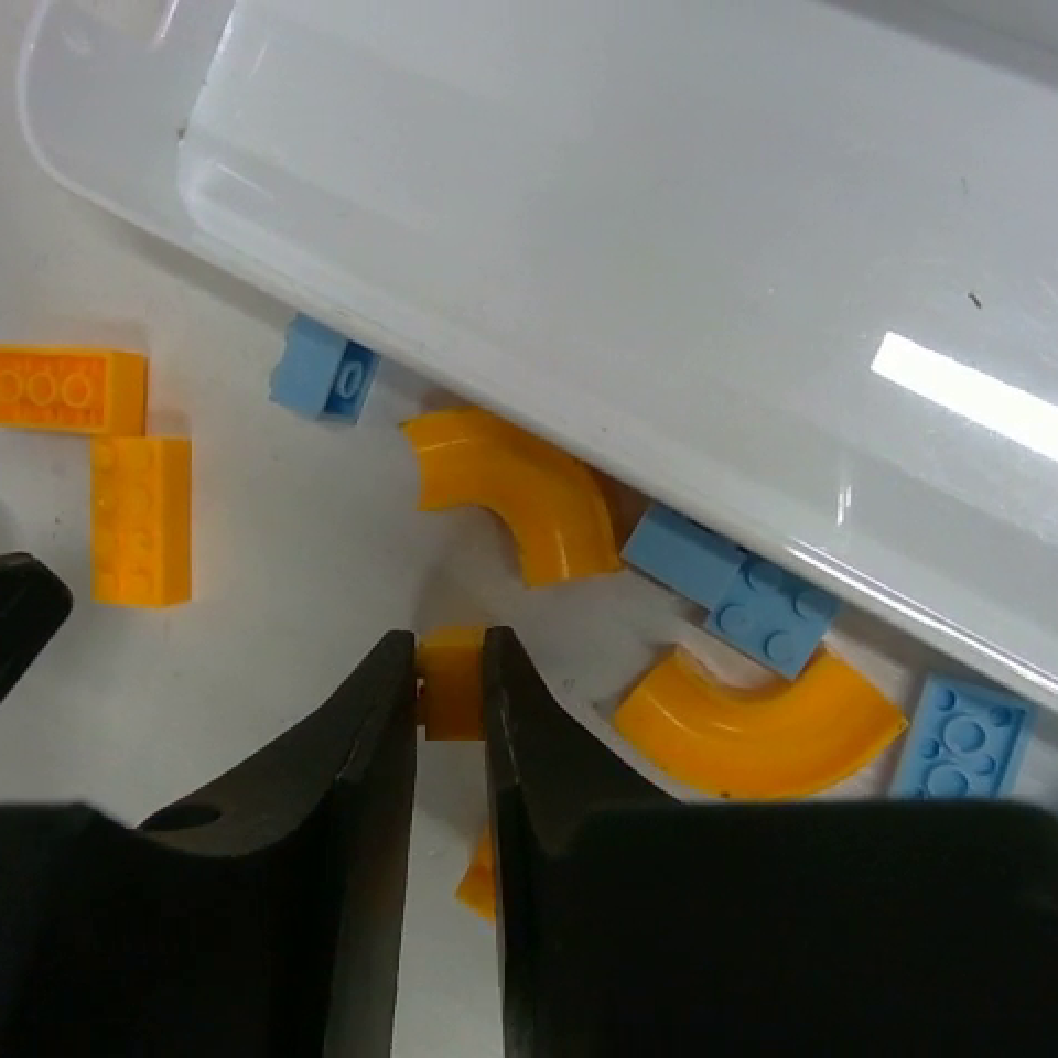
Query: To nest the light blue brick at (970,732) onto the small orange block at (137,472), which horizontal direction must the light blue brick at (970,732) move as the camera sees it: right or left?
Result: left
Query: If the light blue brick at (970,732) and the small orange block at (137,472) exchange spots in this image, where does the small orange block at (137,472) sit relative to the light blue brick at (970,732), right or left?
Result: right
